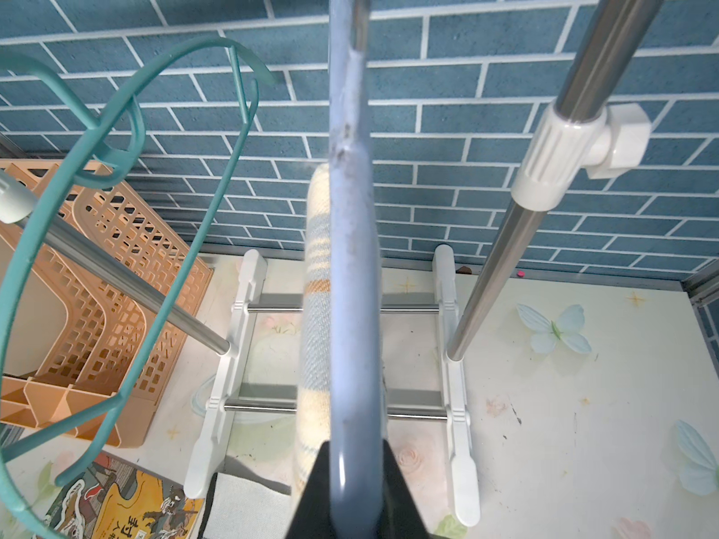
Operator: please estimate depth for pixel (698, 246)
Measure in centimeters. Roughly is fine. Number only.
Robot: 50
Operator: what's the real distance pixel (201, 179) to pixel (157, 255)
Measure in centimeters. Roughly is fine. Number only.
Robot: 15
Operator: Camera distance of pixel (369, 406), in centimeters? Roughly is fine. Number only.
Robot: 6
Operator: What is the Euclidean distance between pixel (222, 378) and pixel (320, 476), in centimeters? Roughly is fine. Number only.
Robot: 47
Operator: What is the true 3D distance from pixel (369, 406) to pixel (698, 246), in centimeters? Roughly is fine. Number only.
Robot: 68
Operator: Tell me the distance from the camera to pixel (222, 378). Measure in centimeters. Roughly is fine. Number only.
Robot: 48
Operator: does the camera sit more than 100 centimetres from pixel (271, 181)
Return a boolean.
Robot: False
